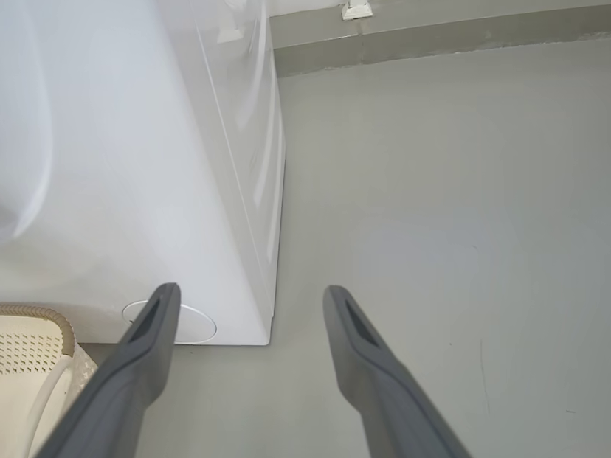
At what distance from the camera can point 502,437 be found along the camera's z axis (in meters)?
0.347

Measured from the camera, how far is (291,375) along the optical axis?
1.311 ft

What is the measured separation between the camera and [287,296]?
469 mm

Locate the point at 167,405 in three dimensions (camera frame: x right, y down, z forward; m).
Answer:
(-0.155, 0.201, 0.386)

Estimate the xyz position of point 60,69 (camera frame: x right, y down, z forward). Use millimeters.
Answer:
(-127, -85, 170)

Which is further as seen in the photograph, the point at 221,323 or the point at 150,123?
the point at 221,323

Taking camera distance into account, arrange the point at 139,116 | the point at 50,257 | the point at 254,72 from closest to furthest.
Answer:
the point at 139,116 → the point at 50,257 → the point at 254,72

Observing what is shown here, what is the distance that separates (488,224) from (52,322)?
21.13 inches

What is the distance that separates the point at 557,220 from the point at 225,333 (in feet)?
1.429

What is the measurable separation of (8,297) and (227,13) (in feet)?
1.209

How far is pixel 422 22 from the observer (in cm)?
80.3

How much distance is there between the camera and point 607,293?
436 mm

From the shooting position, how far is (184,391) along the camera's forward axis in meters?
0.396

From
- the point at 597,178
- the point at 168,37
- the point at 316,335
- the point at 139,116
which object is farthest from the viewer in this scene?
the point at 597,178

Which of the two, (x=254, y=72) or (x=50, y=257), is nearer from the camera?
(x=50, y=257)

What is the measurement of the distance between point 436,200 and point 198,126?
424 mm

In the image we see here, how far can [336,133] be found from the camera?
688 millimetres

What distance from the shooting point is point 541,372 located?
0.385 meters

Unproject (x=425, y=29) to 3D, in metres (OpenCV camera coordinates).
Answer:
(0.242, -0.409, 0.793)

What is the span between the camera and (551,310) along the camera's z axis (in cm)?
42.8

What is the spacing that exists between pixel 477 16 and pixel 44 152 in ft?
2.821

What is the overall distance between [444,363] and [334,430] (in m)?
0.132

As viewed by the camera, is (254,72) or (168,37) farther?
(254,72)
